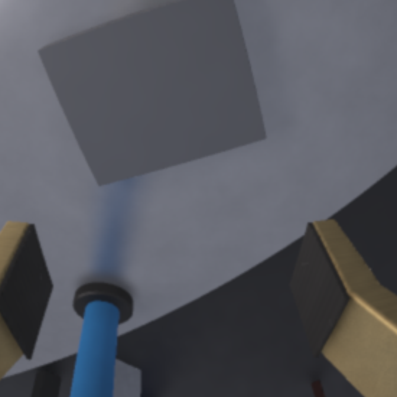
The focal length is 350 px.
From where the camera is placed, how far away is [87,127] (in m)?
0.312

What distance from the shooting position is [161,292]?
500mm

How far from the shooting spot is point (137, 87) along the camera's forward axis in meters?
0.293

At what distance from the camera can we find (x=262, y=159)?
0.381 meters

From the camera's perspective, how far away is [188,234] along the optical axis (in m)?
0.435

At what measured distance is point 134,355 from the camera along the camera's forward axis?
190.7 centimetres

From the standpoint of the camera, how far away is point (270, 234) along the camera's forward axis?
0.450 metres

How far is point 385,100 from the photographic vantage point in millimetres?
353
